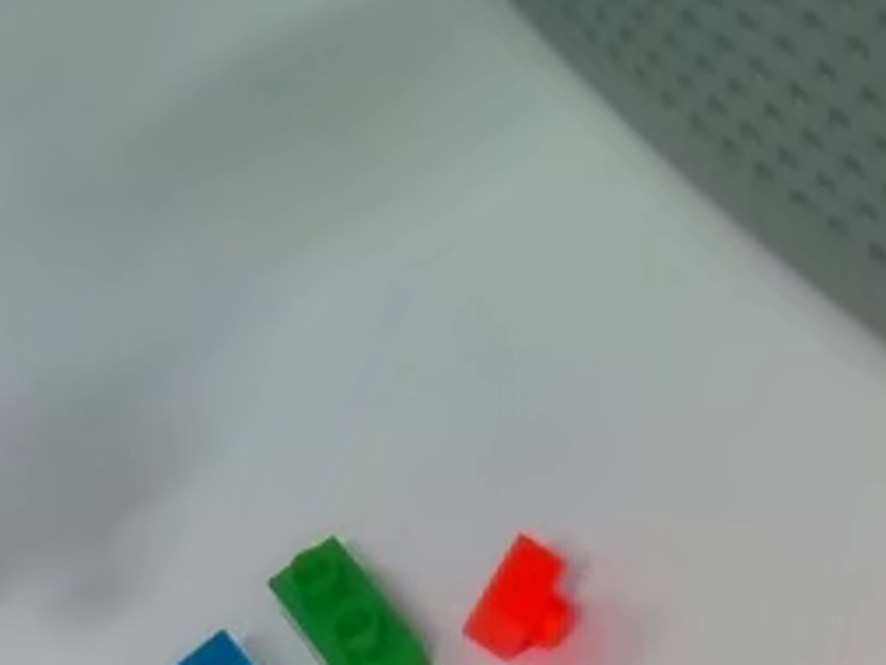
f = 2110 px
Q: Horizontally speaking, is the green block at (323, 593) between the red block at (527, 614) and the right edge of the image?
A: no
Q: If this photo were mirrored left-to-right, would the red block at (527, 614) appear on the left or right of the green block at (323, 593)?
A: left
